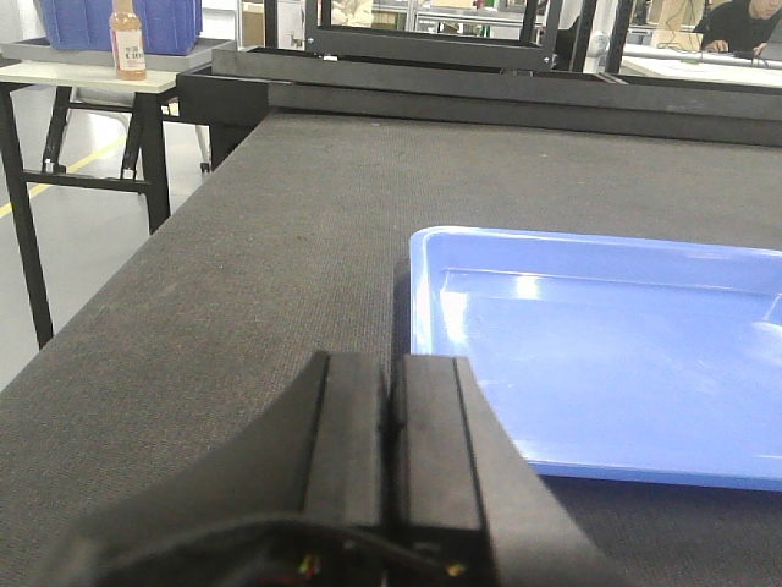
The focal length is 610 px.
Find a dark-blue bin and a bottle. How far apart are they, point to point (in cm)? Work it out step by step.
Dark-blue bin: pixel (77, 23), depth ≈ 117.8 cm
Bottle: pixel (124, 23), depth ≈ 108.6 cm
Offset across the image ≈ 13.1 cm
Depth offset = 117.8 - 108.6 = 9.2 cm
Straight-line distance = √(offset across the image² + depth offset²) = √(13.1² + 9.2²) = 16.0 cm
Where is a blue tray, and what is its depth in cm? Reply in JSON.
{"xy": [626, 355], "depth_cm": 40.7}
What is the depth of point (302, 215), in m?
0.600
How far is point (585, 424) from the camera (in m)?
0.337
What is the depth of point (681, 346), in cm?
42.2
